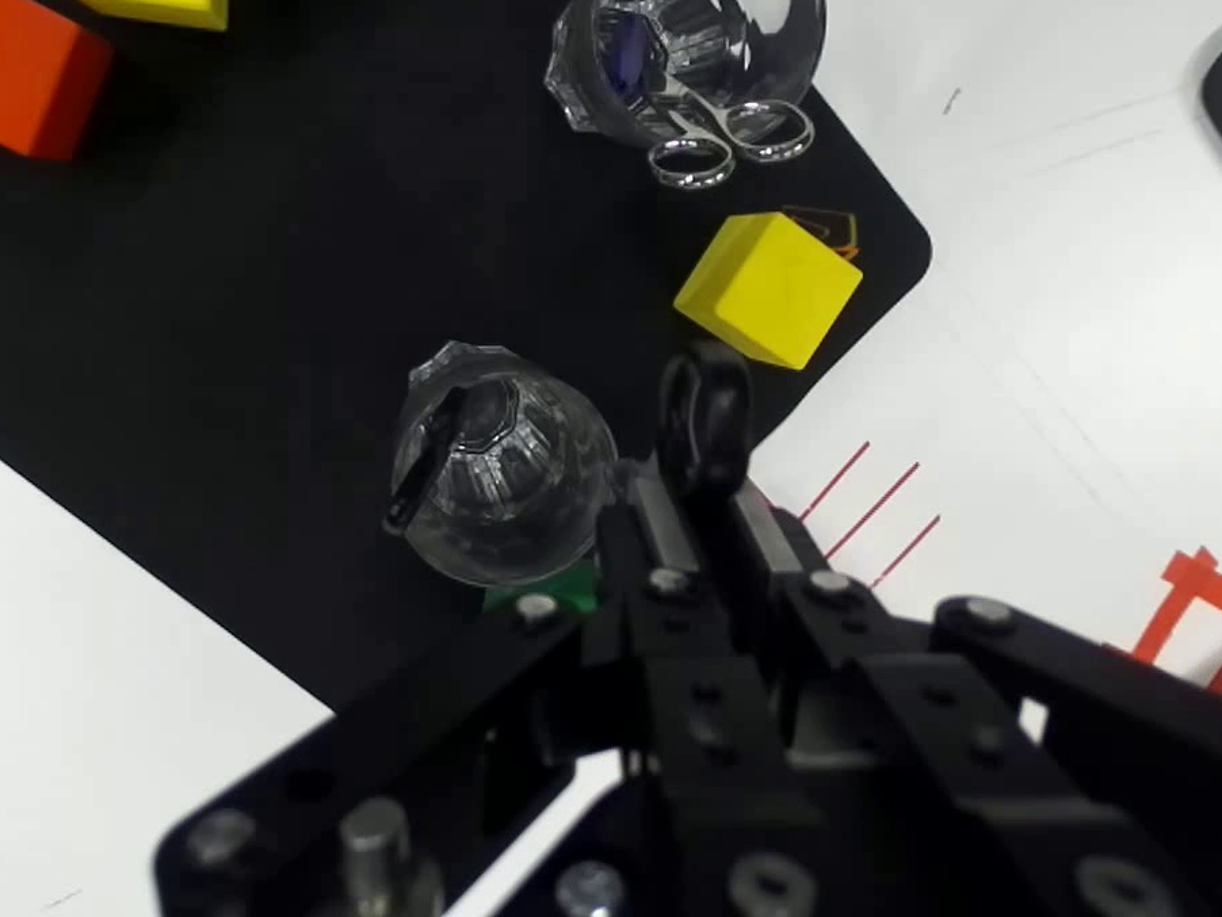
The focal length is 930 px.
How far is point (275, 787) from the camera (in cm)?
8.8
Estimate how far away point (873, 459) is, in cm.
47.7
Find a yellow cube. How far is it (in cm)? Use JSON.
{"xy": [771, 285], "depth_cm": 38.7}
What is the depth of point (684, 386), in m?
0.166
